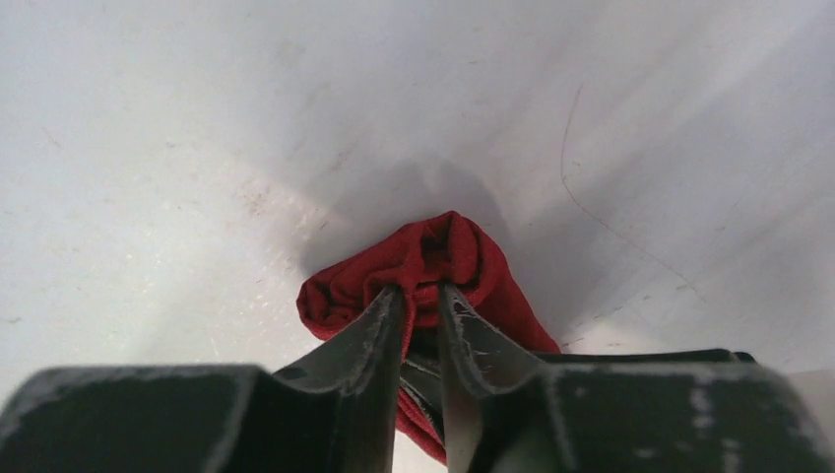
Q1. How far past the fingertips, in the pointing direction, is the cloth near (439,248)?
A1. 11 millimeters.

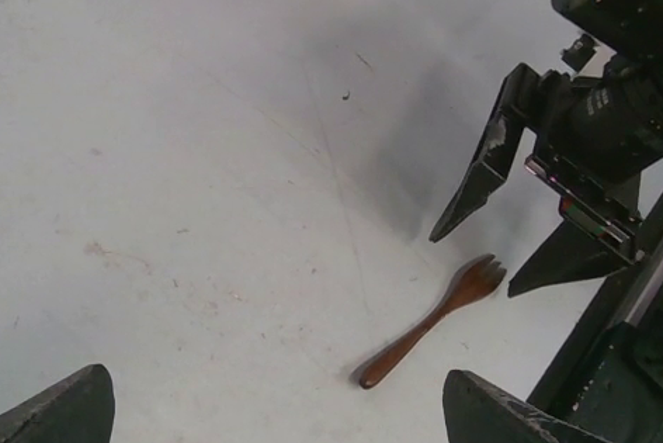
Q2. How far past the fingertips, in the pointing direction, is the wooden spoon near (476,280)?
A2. 215 millimeters.

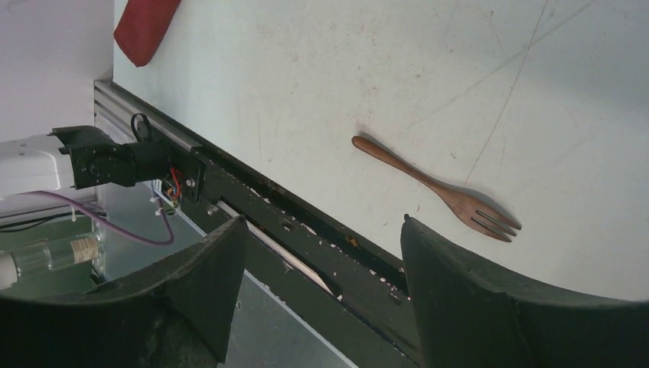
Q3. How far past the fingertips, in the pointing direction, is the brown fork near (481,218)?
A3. 66 millimeters.

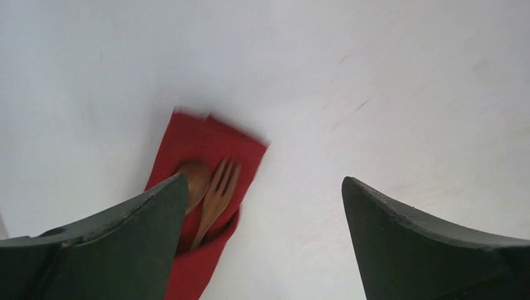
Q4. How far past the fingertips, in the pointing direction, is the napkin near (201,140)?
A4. 75 millimeters.

